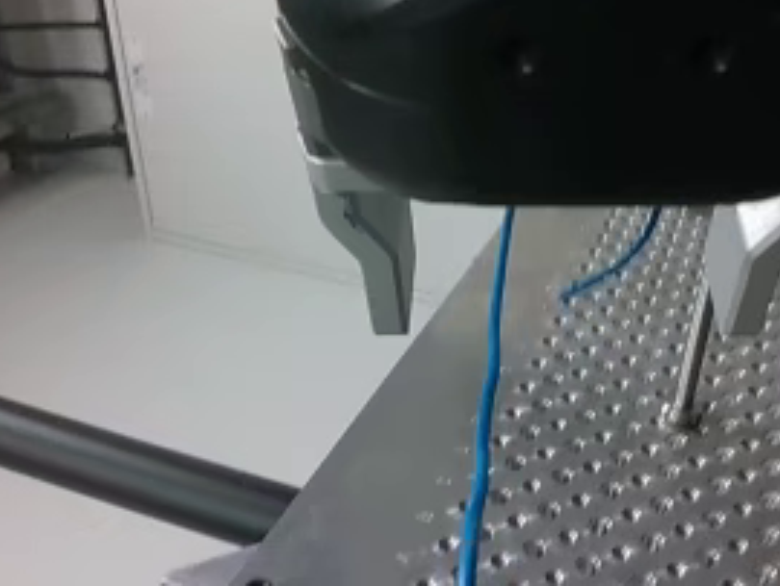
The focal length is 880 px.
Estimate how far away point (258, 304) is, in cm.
165.0
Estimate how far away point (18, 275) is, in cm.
168.5
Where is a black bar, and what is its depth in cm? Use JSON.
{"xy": [62, 451], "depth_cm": 39.1}
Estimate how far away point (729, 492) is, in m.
0.35
